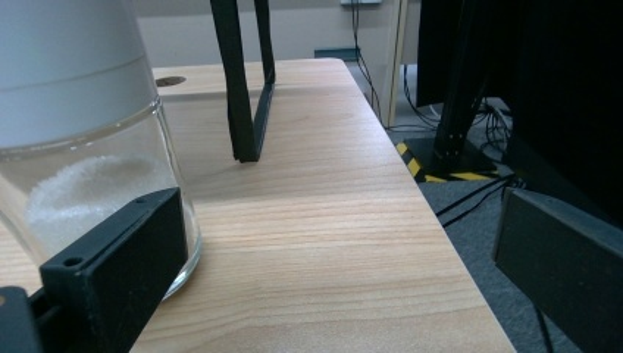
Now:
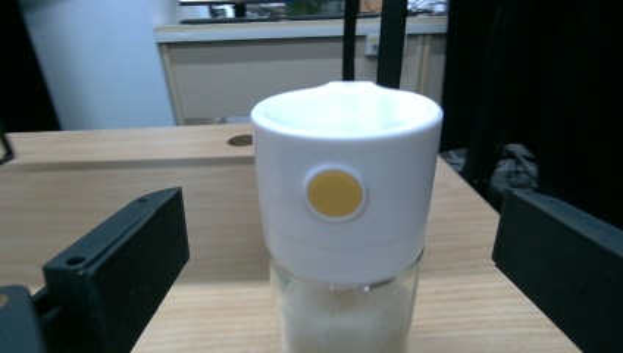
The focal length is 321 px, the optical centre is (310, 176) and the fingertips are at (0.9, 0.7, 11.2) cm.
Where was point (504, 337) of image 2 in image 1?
[326, 250]
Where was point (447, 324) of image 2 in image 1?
[274, 238]
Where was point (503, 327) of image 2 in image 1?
[332, 240]
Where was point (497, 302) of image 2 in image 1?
[340, 218]
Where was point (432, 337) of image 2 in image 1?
[251, 251]
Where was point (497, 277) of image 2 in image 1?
[355, 196]
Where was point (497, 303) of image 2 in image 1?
[339, 219]
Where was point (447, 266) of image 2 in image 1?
[306, 188]
